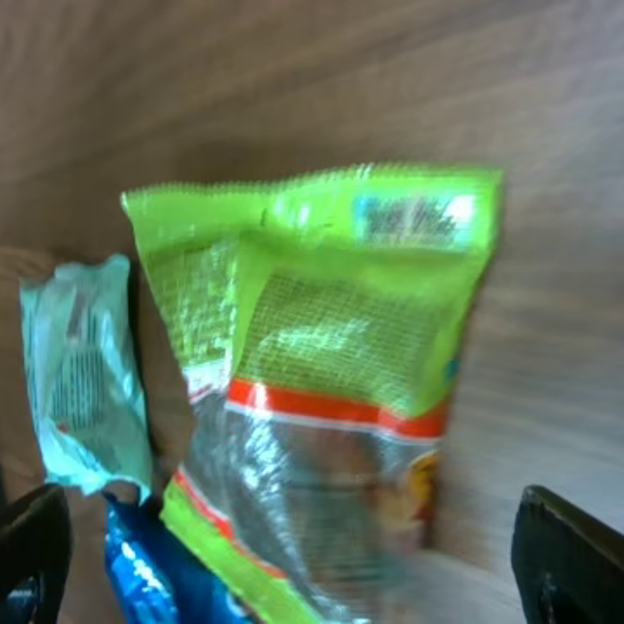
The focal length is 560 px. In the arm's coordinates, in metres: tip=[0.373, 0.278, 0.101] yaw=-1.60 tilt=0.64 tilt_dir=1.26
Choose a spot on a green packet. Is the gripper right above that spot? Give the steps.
Green packet: at (316, 269)
Spot straight below the gripper: (492, 344)
Offset right in the picture ≈ -0.051 m
Offset up in the picture ≈ 0.023 m
Picture right, in the arm's axes = (cos(yaw), sin(yaw)) = (cos(-1.60), sin(-1.60)) = (-0.029, -1.000)
Picture up, in the arm's axes = (-sin(yaw), cos(yaw)) = (1.000, -0.029)
Move = offset right · picture right + offset up · picture up = -0.051 · (-0.029, -1.000) + 0.023 · (1.000, -0.029) = (0.024, 0.050) m
Target = tip + move = (0.373, 0.278) + (0.024, 0.050) = (0.397, 0.328) m
Distance to move = √(0.024² + 0.050²) = 0.055 m
Lined up (within 0.02 m)? 0.055 ≥ 0.02, so no
